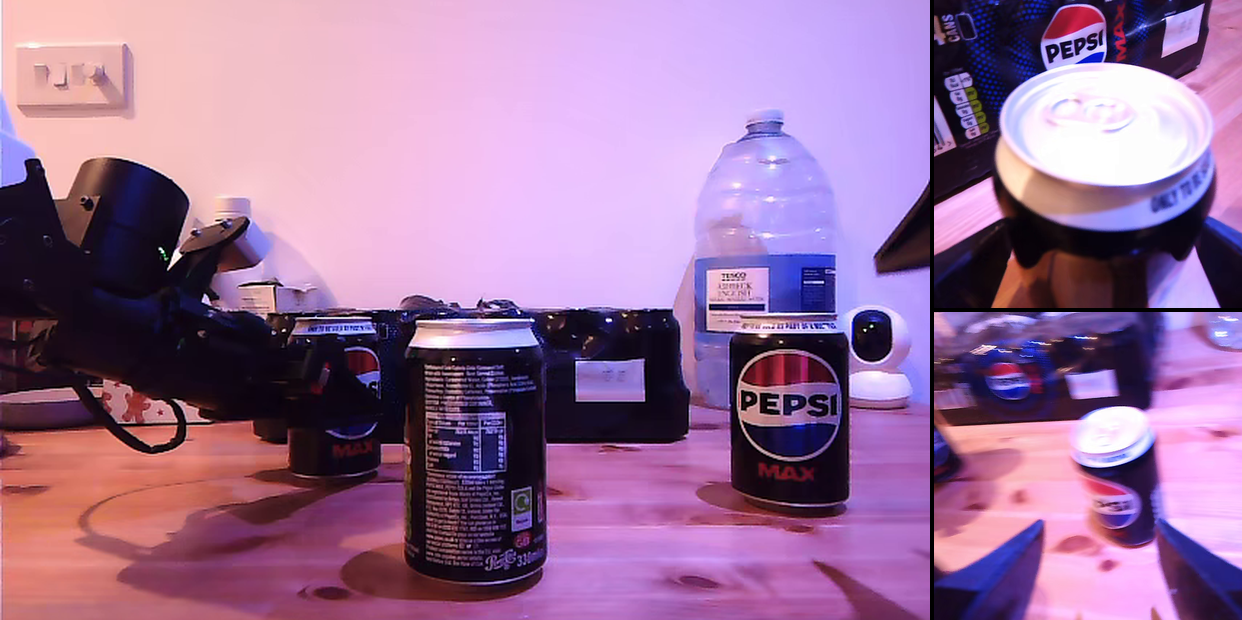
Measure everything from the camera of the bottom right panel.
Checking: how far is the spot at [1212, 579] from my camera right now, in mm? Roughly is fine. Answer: Approximately 81 millimetres.
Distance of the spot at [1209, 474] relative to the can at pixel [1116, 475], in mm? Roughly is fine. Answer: Approximately 147 millimetres.
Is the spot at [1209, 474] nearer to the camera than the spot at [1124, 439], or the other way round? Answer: The spot at [1124, 439].
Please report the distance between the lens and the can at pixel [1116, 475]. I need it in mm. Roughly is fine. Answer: Approximately 198 millimetres.
